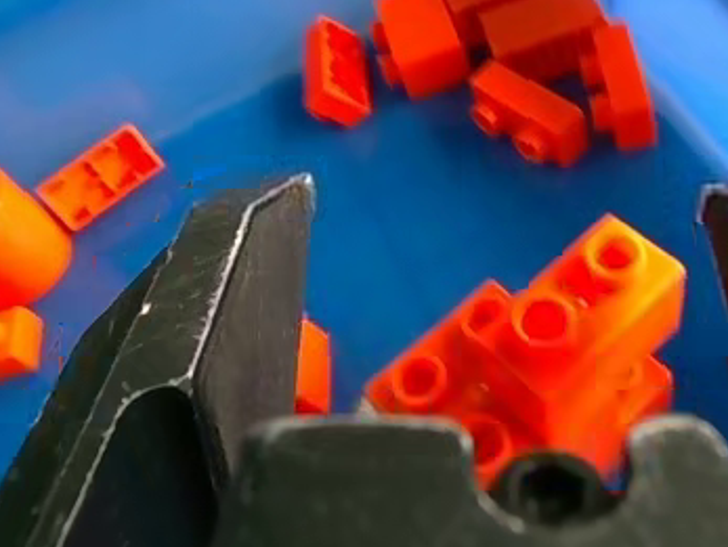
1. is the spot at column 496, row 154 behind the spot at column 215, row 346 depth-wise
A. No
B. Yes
B. Yes
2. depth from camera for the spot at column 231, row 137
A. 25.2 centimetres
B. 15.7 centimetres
A. 25.2 centimetres
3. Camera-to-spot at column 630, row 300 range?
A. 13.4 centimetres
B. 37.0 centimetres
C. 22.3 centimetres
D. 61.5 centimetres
A. 13.4 centimetres
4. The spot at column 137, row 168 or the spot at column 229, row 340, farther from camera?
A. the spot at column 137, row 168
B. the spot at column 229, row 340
A. the spot at column 137, row 168
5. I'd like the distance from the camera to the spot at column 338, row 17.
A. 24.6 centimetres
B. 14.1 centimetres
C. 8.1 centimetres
A. 24.6 centimetres
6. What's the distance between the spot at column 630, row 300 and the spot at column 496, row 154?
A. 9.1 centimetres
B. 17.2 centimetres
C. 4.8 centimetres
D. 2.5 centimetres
A. 9.1 centimetres
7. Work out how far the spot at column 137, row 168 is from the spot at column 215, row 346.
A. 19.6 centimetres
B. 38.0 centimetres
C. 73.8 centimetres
A. 19.6 centimetres
